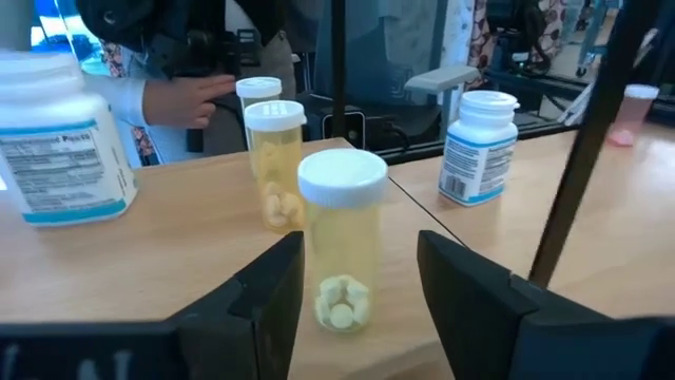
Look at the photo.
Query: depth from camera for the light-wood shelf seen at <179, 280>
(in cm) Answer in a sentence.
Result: The camera is separated from the light-wood shelf seen at <179, 280> by 14.6 centimeters.
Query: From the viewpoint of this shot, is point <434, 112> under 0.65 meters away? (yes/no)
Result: No.
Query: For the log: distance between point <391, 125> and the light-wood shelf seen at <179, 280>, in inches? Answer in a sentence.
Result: Measured point to point, point <391, 125> and the light-wood shelf seen at <179, 280> are 10.9 inches apart.
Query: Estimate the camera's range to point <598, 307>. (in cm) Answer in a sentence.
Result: The distance between the lens and point <598, 307> is 18.3 centimeters.
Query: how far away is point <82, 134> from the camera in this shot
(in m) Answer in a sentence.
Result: The camera sees point <82, 134> at a depth of 0.164 meters.
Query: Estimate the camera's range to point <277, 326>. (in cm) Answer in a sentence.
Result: The estimated depth of point <277, 326> from the camera is 7.2 centimeters.
